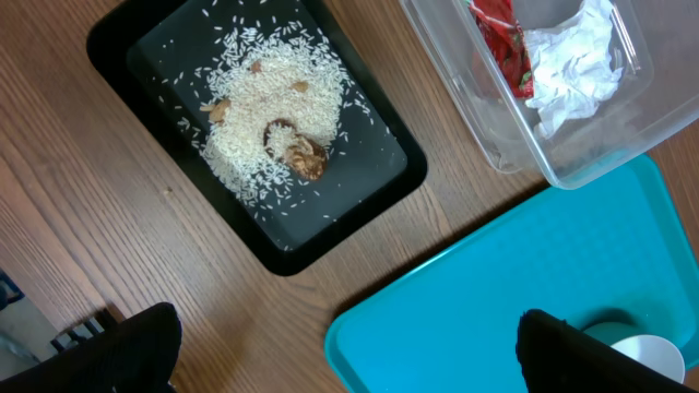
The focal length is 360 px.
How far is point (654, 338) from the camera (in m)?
0.388
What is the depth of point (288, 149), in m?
0.339
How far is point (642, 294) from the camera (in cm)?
42.3
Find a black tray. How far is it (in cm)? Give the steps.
Position in the image: (377, 173)
Opposite edges: (182, 168), (342, 33)
Apparent size = sqrt((342 - 182)**2 + (168 - 33)**2) = 209 px
Real size ~ 19.9 cm
Distance from the camera = focal length * real size / apparent size = 360 * 19.9 / 209 = 34.3 cm
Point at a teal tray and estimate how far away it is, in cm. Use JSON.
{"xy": [583, 257], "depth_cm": 40.6}
